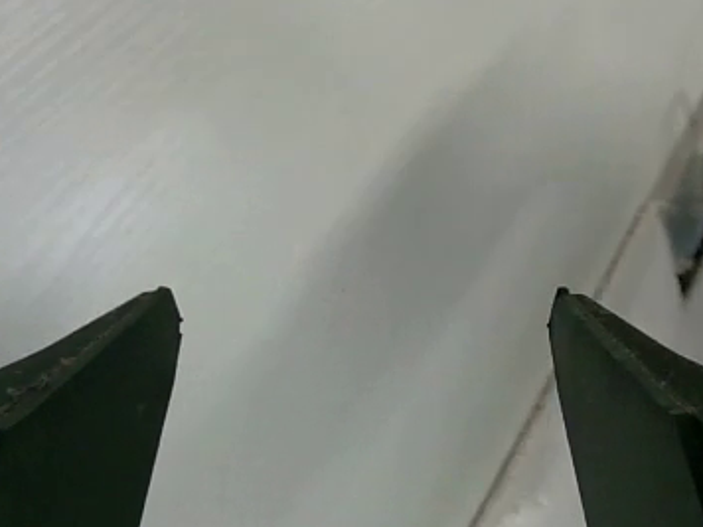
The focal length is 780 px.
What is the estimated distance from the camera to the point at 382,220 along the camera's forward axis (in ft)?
1.131

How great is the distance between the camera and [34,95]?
0.740 feet

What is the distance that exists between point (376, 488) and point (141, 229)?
0.607 ft

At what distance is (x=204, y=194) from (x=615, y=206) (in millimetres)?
334

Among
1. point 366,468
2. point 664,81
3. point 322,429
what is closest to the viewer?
point 322,429

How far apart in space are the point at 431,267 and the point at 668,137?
291 mm

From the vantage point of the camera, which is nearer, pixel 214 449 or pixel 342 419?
pixel 214 449

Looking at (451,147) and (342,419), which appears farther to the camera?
(451,147)

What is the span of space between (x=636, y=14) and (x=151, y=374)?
0.459 metres

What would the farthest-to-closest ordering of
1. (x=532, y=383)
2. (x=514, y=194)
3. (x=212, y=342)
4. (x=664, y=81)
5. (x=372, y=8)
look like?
(x=664, y=81) → (x=532, y=383) → (x=514, y=194) → (x=372, y=8) → (x=212, y=342)

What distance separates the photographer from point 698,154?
59.2cm

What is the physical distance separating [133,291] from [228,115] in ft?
0.227

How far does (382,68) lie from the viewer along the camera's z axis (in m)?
0.327

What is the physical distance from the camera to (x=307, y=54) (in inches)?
11.67

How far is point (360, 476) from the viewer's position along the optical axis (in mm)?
365

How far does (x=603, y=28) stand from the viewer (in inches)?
18.24

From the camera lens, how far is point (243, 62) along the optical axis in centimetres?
27.6

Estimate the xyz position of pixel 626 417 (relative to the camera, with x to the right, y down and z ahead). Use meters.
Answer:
(0.037, 0.020, 0.102)

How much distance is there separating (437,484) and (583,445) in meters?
0.299

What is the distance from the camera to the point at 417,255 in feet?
1.209

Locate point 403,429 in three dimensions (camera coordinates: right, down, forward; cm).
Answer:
(2.6, 8.1, 38.4)

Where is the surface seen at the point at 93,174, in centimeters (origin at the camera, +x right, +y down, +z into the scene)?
(-8.0, -2.8, 24.3)

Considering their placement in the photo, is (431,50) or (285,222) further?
(431,50)
